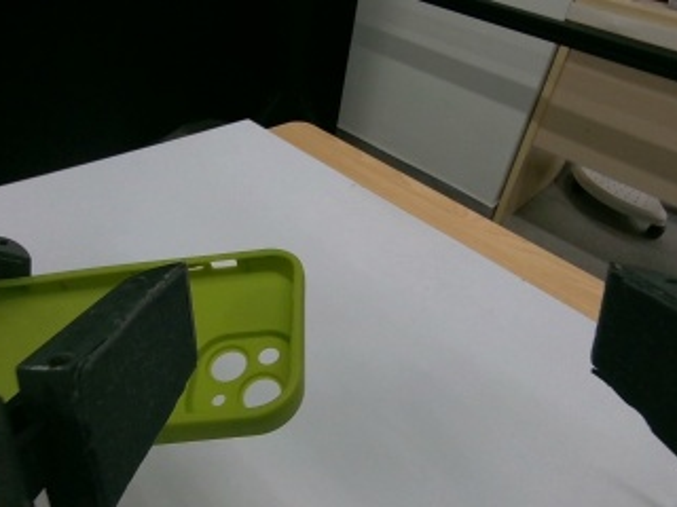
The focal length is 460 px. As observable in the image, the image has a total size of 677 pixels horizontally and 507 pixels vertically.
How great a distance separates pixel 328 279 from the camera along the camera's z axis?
1.293 ft

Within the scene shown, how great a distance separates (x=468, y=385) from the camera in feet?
1.07

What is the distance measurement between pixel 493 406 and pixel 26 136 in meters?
1.17

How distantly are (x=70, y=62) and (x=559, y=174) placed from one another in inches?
71.70

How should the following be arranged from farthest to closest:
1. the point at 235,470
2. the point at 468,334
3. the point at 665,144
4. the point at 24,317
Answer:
the point at 665,144 > the point at 468,334 > the point at 235,470 > the point at 24,317

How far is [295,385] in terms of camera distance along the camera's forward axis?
14.3 cm

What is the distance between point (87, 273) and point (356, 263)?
0.25m

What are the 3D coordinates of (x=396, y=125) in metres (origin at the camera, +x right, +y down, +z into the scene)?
(0.219, -0.479, 1.712)

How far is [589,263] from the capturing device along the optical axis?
1.53m

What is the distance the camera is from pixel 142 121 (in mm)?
1282

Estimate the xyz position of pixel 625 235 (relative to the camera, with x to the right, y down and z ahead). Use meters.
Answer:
(1.074, -0.067, 1.679)

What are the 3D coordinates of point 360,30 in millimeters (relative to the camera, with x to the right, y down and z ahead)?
(81, -807, 1652)

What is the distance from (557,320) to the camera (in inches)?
15.21

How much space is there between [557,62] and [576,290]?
3.437 ft

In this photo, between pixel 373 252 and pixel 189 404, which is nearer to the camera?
pixel 189 404

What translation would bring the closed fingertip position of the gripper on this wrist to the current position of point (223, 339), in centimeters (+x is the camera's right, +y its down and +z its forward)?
(-5.5, 2.5, 5.9)

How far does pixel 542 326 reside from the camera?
0.38m

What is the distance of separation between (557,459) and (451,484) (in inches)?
2.99

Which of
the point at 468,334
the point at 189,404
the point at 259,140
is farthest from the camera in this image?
the point at 259,140

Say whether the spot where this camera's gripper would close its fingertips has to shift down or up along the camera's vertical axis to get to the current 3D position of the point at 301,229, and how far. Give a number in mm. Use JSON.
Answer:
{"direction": "up", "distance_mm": 30}

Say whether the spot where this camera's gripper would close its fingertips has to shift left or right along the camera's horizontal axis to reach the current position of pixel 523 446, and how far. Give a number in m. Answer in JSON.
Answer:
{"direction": "right", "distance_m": 0.107}

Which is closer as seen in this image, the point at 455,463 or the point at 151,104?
the point at 455,463

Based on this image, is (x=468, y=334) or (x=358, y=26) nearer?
(x=468, y=334)

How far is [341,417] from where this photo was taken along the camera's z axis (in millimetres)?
294

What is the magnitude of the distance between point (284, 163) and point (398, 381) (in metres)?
0.31

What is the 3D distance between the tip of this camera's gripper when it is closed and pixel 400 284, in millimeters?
292

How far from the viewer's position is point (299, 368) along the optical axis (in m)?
0.15
